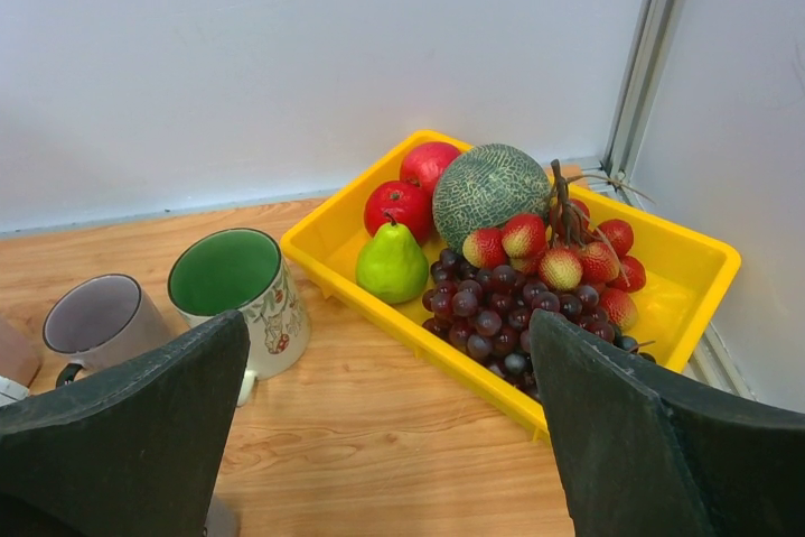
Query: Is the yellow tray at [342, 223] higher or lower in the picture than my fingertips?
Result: Higher.
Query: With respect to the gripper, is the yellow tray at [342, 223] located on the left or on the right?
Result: Left.
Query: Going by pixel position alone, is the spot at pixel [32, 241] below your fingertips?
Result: No.
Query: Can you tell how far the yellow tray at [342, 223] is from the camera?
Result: 55 centimeters.
